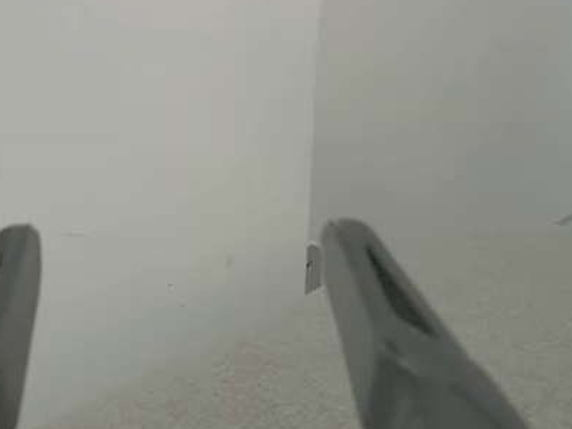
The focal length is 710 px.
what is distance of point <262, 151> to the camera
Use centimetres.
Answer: I'd say 61 cm.
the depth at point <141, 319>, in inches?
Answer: 22 in from the camera.
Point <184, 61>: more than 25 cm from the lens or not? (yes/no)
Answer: yes
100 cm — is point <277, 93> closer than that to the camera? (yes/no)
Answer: yes
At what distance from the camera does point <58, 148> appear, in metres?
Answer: About 0.45 m from the camera.
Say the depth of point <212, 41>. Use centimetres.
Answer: 53 cm from the camera.
